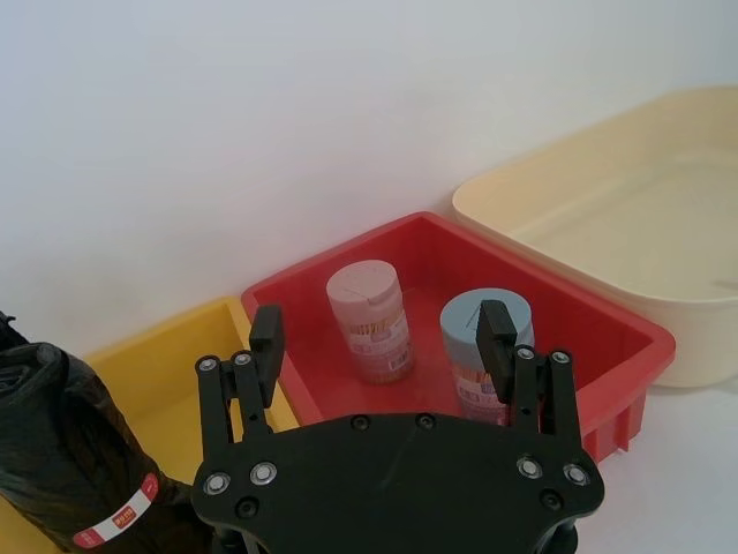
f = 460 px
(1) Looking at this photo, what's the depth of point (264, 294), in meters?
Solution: 0.377 meters
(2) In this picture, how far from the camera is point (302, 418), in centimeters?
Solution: 24.5 centimeters
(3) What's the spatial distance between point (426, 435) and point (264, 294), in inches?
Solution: 11.2 inches
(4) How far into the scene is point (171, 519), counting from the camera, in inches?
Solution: 8.2 inches
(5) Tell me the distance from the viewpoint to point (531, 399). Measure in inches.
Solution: 5.4 inches
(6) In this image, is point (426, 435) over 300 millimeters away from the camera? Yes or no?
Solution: no
